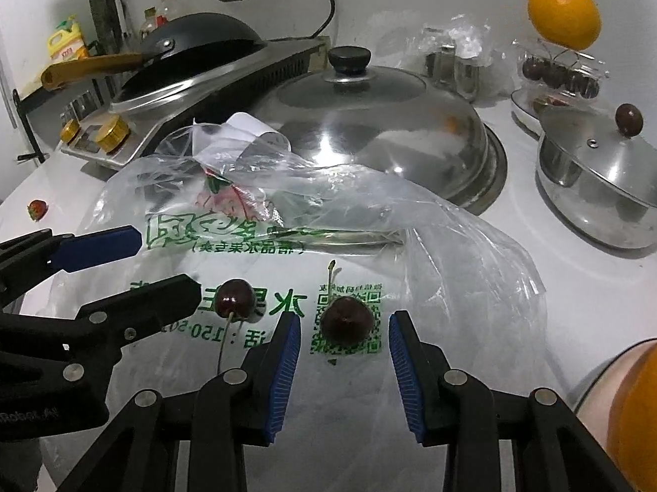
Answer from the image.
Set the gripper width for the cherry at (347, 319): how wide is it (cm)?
It's about 2.8 centimetres across.
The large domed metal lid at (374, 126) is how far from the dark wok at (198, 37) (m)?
0.381 metres
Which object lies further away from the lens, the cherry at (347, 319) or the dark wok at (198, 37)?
My answer is the dark wok.
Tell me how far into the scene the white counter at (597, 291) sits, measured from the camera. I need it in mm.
167 millimetres.
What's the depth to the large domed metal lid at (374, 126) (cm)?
I'd say 23.4 centimetres.
